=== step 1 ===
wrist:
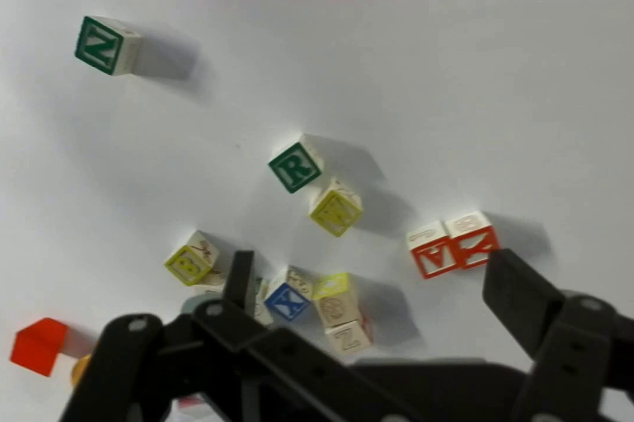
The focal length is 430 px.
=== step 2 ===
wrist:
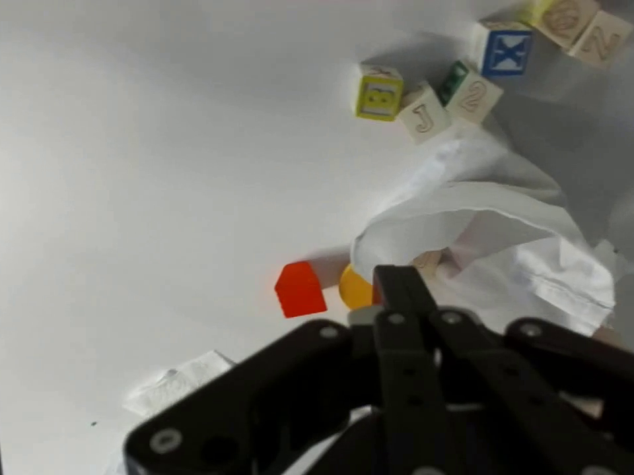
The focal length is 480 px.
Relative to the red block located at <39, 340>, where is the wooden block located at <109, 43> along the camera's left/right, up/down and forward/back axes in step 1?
Right 11.6 centimetres, up 23.9 centimetres and back 11.5 centimetres
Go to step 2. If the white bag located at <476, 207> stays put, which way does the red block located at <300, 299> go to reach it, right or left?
Right
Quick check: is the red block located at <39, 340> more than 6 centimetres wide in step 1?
No
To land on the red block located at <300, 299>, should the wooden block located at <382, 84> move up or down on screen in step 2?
Down
